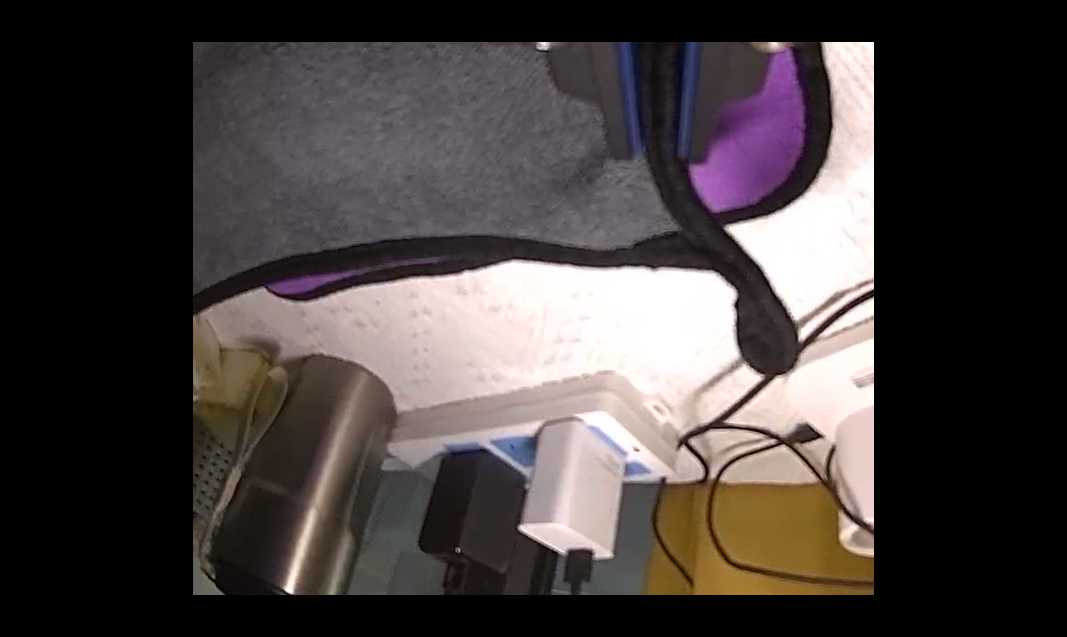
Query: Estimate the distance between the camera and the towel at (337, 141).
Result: 14.5 cm
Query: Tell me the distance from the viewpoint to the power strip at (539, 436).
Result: 29.6 cm
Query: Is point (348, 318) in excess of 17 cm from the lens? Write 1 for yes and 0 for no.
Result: 1
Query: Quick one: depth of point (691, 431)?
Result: 28.1 cm
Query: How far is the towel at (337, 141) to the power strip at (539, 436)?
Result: 19.5 cm
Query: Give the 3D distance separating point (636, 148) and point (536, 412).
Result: 20.4 cm
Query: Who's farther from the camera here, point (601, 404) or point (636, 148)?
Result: point (601, 404)
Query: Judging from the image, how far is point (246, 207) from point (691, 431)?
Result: 23.1 cm
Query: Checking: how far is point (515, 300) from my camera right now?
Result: 25.3 cm
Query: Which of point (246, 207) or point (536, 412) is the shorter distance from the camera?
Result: point (246, 207)
